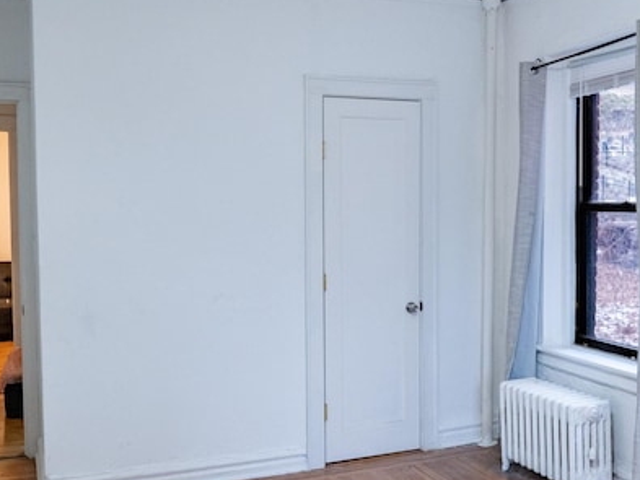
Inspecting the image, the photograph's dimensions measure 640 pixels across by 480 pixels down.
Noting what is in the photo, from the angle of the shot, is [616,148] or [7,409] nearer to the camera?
[616,148]

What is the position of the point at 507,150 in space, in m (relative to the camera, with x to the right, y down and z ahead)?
(1.10, -0.52, 4.59)

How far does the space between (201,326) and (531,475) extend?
6.20 ft

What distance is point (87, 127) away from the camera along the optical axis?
12.8 feet

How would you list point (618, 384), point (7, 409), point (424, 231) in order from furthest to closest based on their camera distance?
1. point (7, 409)
2. point (424, 231)
3. point (618, 384)

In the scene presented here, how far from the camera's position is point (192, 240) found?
4.10 m

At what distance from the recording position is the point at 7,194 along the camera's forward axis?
9.25 metres

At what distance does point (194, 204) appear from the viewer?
4.09 meters

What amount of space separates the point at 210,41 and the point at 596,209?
2.18 metres

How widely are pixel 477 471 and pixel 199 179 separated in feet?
6.97

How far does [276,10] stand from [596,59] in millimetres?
1662

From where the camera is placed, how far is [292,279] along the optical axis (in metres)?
4.26

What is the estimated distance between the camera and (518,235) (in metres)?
4.25

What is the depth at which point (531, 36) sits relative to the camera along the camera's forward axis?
434cm

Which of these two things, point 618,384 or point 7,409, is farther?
point 7,409

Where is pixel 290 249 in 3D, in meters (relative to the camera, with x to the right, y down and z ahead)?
(-0.15, 0.05, 4.25)

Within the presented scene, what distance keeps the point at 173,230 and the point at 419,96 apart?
1551 mm

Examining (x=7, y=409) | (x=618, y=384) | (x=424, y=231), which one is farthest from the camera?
(x=7, y=409)

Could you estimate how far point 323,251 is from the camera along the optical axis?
4.31m

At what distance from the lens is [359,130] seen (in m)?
4.37

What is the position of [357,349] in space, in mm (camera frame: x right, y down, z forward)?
(210, 605, 4416)

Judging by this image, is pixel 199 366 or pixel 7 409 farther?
pixel 7 409

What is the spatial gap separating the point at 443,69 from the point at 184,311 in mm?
1976
